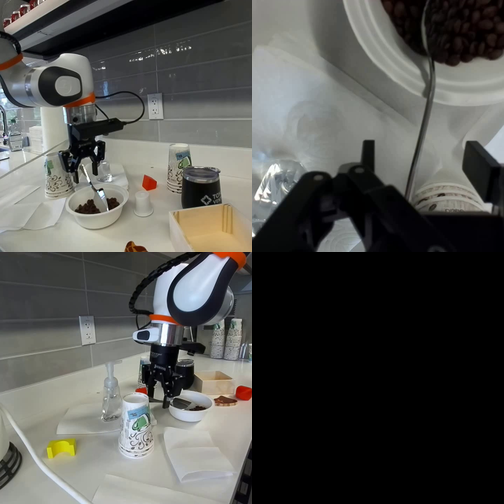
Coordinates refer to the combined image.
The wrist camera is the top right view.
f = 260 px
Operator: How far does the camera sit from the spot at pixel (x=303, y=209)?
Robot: The camera is 9.4 cm from the spot at pixel (x=303, y=209).
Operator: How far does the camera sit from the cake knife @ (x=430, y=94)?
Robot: The camera is 16.7 cm from the cake knife @ (x=430, y=94).
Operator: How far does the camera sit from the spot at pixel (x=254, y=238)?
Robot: The camera is 8.2 cm from the spot at pixel (x=254, y=238).
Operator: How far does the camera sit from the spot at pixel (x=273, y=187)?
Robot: The camera is 24.2 cm from the spot at pixel (x=273, y=187).
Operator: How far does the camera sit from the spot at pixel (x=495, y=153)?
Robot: The camera is 23.1 cm from the spot at pixel (x=495, y=153).
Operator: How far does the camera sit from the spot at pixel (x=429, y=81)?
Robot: The camera is 17.3 cm from the spot at pixel (x=429, y=81).
